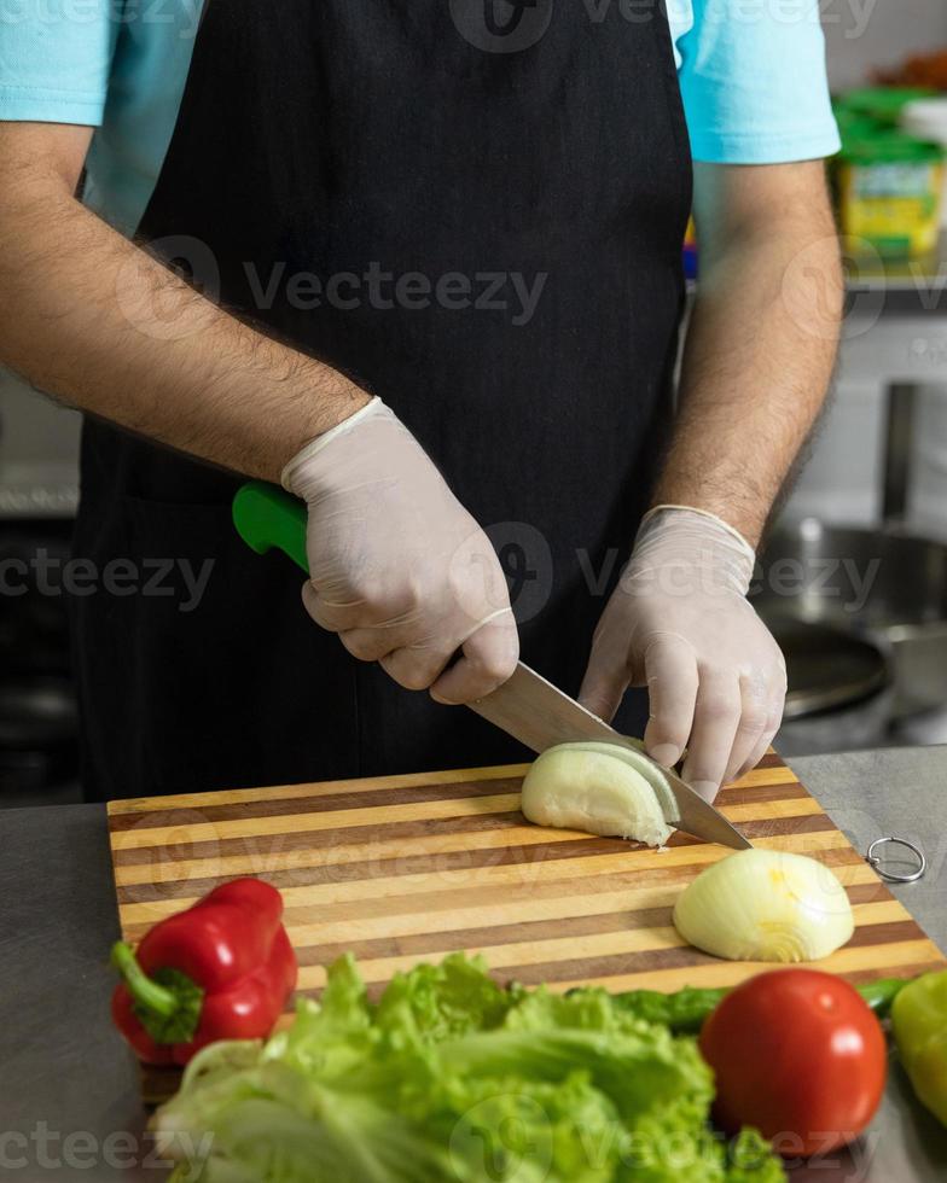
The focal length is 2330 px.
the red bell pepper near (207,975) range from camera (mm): 950
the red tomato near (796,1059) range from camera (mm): 901
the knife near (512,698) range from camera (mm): 1179
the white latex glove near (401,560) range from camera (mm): 1127
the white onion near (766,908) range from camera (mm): 1026
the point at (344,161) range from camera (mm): 1230
